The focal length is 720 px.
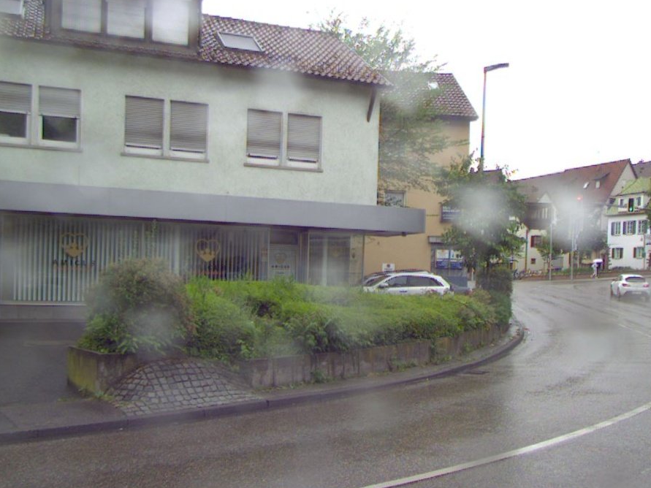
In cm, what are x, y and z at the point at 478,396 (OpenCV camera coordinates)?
(213, 205, 1000)

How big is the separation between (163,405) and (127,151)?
35.7 ft

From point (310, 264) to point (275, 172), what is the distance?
5.28 metres

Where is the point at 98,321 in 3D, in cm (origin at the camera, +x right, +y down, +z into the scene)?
(-300, 98, 939)

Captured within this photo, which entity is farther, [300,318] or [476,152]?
[476,152]

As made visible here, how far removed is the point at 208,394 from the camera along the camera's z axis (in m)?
9.34

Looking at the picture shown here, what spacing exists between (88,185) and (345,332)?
8.80 meters

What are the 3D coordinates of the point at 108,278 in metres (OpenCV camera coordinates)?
(-2.91, 0.45, 9.54)

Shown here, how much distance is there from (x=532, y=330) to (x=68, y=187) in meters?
13.0

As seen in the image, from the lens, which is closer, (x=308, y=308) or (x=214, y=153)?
(x=308, y=308)

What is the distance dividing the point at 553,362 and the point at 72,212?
11.9 metres

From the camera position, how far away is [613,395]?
9.83m

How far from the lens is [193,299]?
34.5ft

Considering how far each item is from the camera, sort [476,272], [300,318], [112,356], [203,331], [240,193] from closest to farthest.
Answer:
[112,356]
[203,331]
[300,318]
[240,193]
[476,272]

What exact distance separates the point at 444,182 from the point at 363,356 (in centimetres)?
860

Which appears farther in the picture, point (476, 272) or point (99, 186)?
point (476, 272)

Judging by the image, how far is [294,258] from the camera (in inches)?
828

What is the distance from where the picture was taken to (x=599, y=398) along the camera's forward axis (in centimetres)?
960

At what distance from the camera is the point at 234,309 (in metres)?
10.7

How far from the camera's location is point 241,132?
779 inches

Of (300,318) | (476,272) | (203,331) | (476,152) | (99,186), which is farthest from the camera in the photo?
(476,272)

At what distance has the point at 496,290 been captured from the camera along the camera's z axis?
18.7m

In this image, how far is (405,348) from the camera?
13.1m
